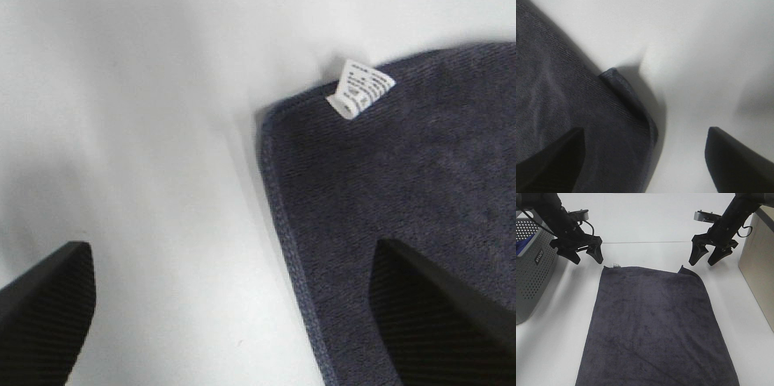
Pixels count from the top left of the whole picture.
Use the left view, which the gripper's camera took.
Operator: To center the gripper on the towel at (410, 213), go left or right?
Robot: I'm going with right.
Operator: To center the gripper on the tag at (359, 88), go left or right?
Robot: I'm going with right.
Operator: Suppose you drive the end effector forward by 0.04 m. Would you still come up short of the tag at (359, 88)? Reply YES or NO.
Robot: YES
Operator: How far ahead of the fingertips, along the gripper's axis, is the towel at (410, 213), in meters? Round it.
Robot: The towel at (410, 213) is 0.08 m ahead.
